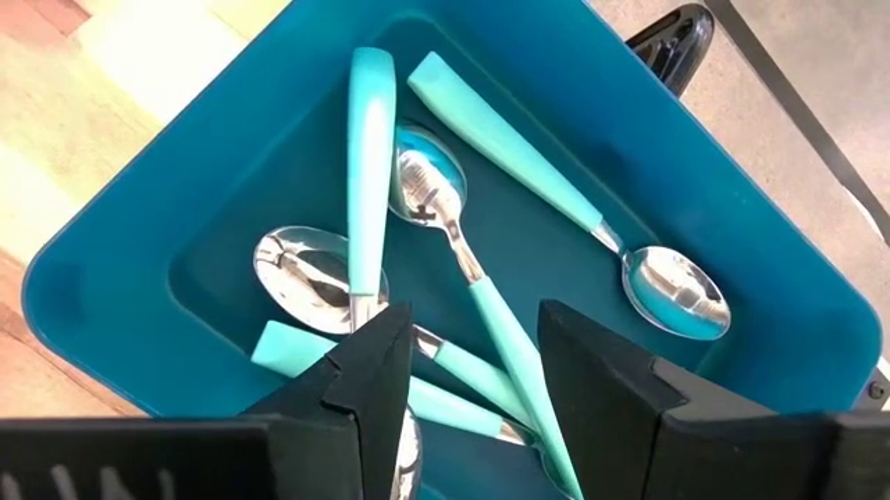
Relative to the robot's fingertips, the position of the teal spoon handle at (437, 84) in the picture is higher.
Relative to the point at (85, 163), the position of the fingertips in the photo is lower.
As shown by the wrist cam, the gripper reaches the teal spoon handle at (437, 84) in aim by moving up.
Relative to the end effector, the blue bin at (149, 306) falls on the left.
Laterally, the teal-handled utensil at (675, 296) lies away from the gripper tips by 10.1 cm to the right.
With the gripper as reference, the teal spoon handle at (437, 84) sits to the left.
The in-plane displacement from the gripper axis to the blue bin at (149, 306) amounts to 12.2 cm to the left and 2.5 cm down.
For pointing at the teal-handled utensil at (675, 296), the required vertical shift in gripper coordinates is down.
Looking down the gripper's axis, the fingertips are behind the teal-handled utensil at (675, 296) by 10.1 cm.
